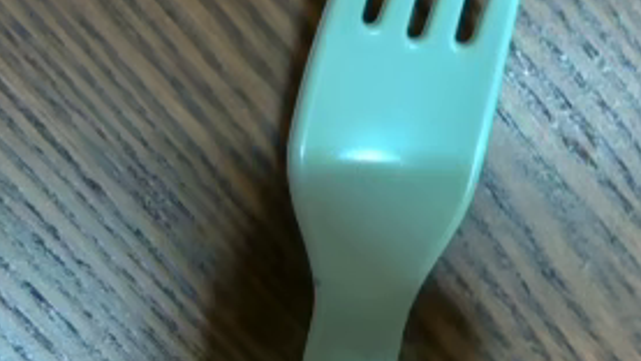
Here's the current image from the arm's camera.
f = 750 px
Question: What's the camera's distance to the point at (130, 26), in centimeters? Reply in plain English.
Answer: Relative to the camera, the point at (130, 26) sits at a depth of 9.7 centimeters.

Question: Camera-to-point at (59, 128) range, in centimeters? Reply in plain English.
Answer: Measured from the camera, the point at (59, 128) is 10.0 centimeters away.

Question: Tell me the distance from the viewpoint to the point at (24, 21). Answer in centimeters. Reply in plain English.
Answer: From the viewpoint of this photo, the point at (24, 21) is 9.7 centimeters away.

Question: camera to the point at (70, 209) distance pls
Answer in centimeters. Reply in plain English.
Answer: The camera is separated from the point at (70, 209) by 10.3 centimeters.

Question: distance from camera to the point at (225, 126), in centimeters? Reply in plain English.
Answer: The depth of the point at (225, 126) is 10.1 centimeters.

